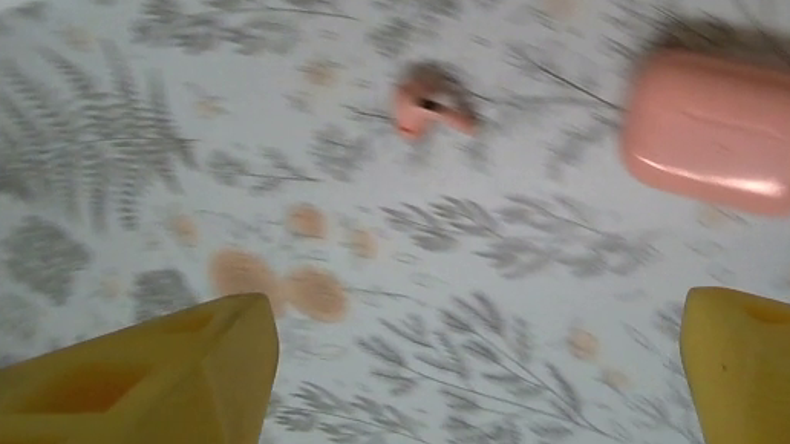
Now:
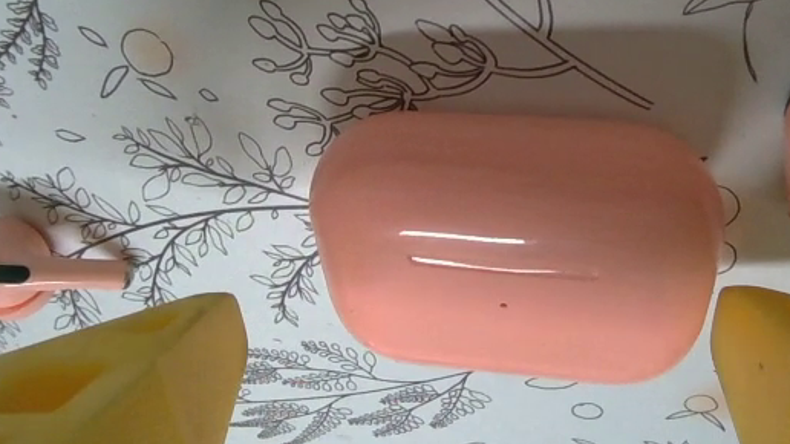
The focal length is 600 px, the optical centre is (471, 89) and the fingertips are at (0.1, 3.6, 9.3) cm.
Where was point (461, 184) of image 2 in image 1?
[720, 80]
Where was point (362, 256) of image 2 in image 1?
[655, 111]
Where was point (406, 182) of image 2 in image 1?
[692, 76]
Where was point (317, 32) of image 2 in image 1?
[647, 8]
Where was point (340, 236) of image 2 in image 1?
[646, 100]
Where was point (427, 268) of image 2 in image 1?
[689, 120]
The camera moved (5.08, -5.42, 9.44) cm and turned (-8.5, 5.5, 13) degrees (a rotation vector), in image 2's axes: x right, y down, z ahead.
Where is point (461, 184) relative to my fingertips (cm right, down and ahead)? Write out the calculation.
Match in image 1: (720, 80)
Lens distortion: small
With the camera's turn undone = (720, 80) rotated by (8.5, -5.5, -13) degrees = (641, -56)
Parallax in y = -56 − 184 = -240 px
Pixels from centre = -56 − 89 = -145 px
Depth = (focal length × move down − pixels from centre × move ahead) / parallax = (600 × (-5.42) − (-145) × 9.44) / (-240) = (-3252 − (-1368.8)) / (-240) = -1883.2 / (-240) = 7.8 cm
Right of the camera = (x − centre x) × depth / focal length = (461 − 471) × 7.8 / 600 = -0.1 cm
Down from the camera = (y − centre y) × depth / focal length = (184 − 89) × 7.8 / 600 = 1.2 cm
From the fingertips = (right, down, depth) − fingertips = (-0.1, 1.2, 7.8) − (0.1, 3.6, 9.3) = (-0.2, -2.4, -1.5) cm
Between the fingers? no
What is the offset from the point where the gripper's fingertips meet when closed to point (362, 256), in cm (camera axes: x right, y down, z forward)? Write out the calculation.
Match in image 1: (655, 111)
Lens distortion: small
With the camera's turn undone = (655, 111) rotated by (8.5, -5.5, -13) degrees = (586, -12)
Parallax in y = -12 − 256 = -268 px
Pixels from centre = -12 − 89 = -101 px
Depth = (focal length × move down − pixels from centre × move ahead) / parallax = (600 × (-5.42) − (-101) × 9.44) / (-268) = (-3252 − (-953.44)) / (-268) = -2298.56 / (-268) = 8.6 cm
Right of the camera = (x − centre x) × depth / focal length = (362 − 471) × 8.6 / 600 = -1.6 cm
Down from the camera = (y − centre y) × depth / focal length = (256 − 89) × 8.6 / 600 = 2.4 cm
From the fingertips = (right, down, depth) − fingertips = (-1.6, 2.4, 8.6) − (0.1, 3.6, 9.3) = (-1.7, -1.2, -0.7) cm
Between the fingers? maybe
